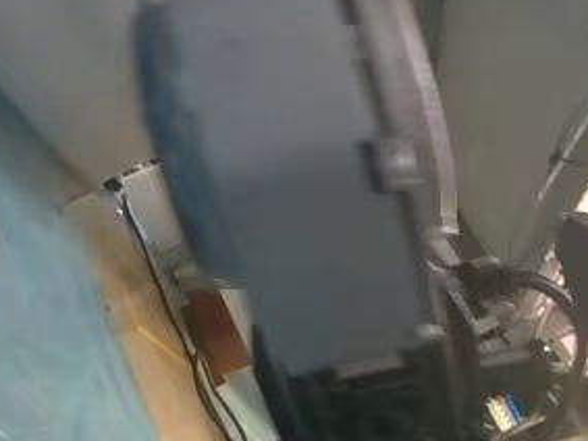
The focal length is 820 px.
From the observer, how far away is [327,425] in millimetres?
208

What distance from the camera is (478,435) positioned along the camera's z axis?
8.53 inches

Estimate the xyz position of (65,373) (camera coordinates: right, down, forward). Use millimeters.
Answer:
(-146, 98, 516)

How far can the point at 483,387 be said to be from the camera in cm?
22.2

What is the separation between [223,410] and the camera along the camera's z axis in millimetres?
954

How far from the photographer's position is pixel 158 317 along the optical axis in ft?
3.286

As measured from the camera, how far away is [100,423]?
1.767 ft

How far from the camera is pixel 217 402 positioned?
951 mm

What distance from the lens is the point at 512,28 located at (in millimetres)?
582

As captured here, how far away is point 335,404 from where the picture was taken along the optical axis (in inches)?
8.06

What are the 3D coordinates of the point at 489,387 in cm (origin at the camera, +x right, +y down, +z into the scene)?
(5.1, 4.4, 22.8)
